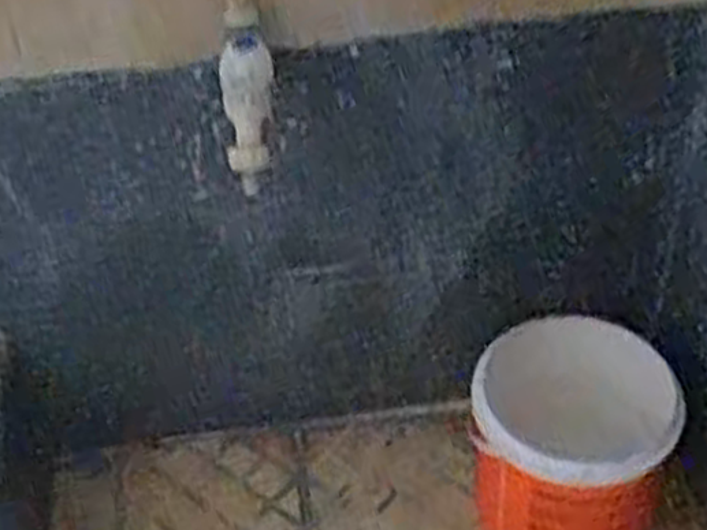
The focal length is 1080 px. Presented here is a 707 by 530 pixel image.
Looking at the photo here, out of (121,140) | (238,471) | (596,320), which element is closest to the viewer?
(121,140)

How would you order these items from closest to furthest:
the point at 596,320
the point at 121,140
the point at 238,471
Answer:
the point at 121,140 < the point at 596,320 < the point at 238,471

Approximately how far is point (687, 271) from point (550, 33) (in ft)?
0.934

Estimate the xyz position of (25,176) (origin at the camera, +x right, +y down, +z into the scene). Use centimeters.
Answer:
(-31.9, -8.6, 103.2)

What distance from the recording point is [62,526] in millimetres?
1158

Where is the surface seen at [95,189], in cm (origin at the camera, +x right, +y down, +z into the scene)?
(-25.6, -7.5, 106.0)

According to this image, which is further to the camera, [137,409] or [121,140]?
[137,409]

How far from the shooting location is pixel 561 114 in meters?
1.053

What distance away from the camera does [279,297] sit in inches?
47.20

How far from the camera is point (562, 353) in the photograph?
3.741ft

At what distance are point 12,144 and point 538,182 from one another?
52.5 cm

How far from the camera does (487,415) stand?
1042 millimetres

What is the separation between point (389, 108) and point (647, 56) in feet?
0.796

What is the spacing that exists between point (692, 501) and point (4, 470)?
2.362 feet

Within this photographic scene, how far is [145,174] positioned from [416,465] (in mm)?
472

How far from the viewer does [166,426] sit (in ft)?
4.104

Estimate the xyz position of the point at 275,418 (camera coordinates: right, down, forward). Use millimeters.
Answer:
(-93, 182, 1282)

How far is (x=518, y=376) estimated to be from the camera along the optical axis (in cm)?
114.2

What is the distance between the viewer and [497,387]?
1.140 metres

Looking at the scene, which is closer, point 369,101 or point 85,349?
point 369,101

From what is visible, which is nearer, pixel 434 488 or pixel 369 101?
pixel 369 101

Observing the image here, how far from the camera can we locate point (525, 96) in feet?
3.427

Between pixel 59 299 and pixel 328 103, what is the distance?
38.1 cm
